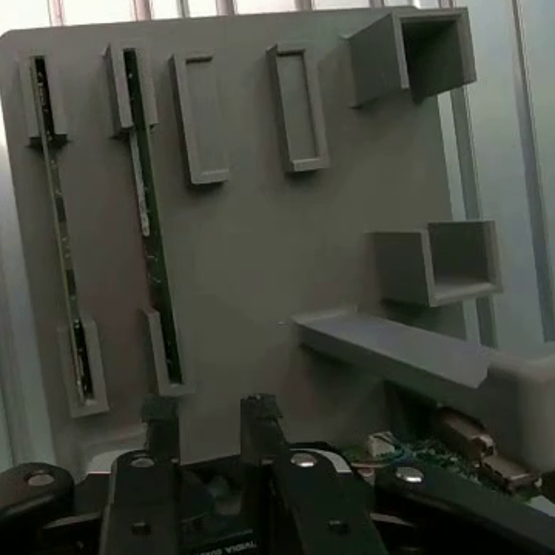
the grey holder seen at (446, 262) measured width (cm) ... 5.2
